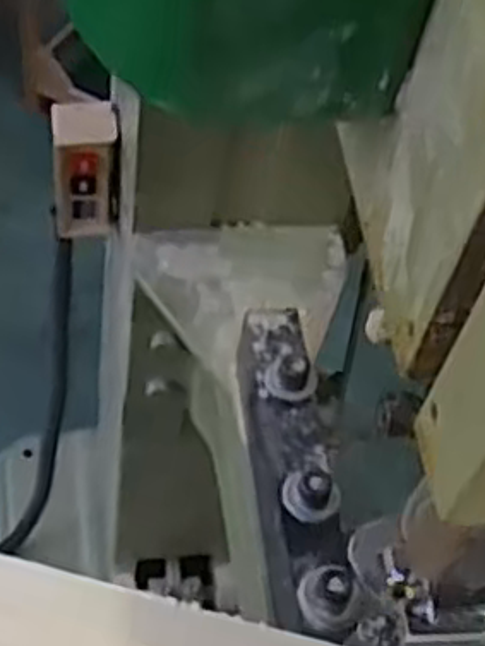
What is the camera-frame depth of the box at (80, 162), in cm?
84.0
